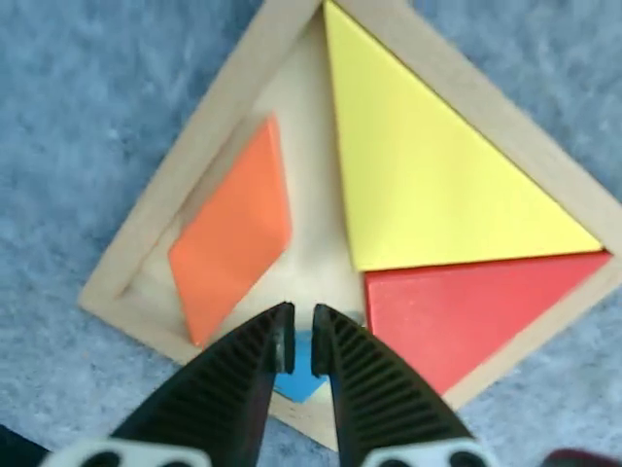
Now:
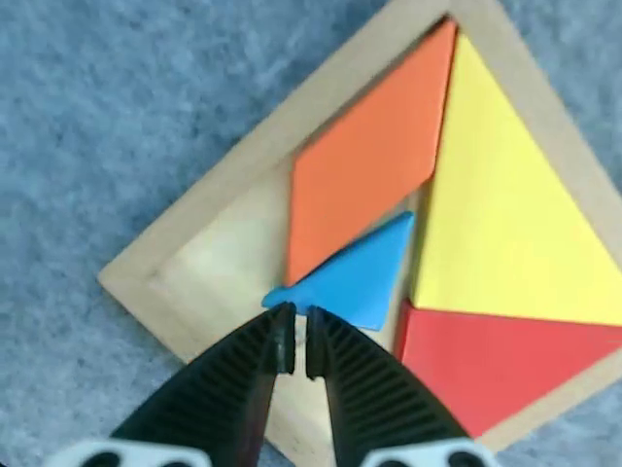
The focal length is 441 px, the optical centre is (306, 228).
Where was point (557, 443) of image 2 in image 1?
[543, 374]
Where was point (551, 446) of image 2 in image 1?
[537, 377]
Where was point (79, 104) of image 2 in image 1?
[20, 152]
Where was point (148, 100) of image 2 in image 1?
[77, 136]
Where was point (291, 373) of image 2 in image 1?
on the gripper
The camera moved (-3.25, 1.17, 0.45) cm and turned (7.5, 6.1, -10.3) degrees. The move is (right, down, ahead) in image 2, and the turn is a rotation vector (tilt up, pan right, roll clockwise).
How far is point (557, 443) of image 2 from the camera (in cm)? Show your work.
In image 1: (543, 374)
Lens distortion: small
Without the rotation = (543, 374) rotated by (-7.5, -6.1, 10.3) degrees = (463, 470)
Parallax in x = 463 - 557 = -94 px
Pixels from centre = 463 - 306 = 157 px
Depth = (focal length * move right - pixels from centre * move ahead) / parallax = (441 * (-3.25) - 157 * 0.45) / (-94) = (-1433.25 - 70.65) / (-94) = -1503.9 / (-94) = 16.0 cm
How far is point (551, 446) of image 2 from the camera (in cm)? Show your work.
In image 1: (537, 377)
Lens distortion: small
Without the rotation = (537, 377) rotated by (-7.5, -6.1, 10.3) degrees = (457, 472)
Parallax in x = 457 - 551 = -94 px
Pixels from centre = 457 - 306 = 151 px
Depth = (focal length * move right - pixels from centre * move ahead) / parallax = (441 * (-3.25) - 151 * 0.45) / (-94) = (-1433.25 - 67.95) / (-94) = -1501.2 / (-94) = 16.0 cm
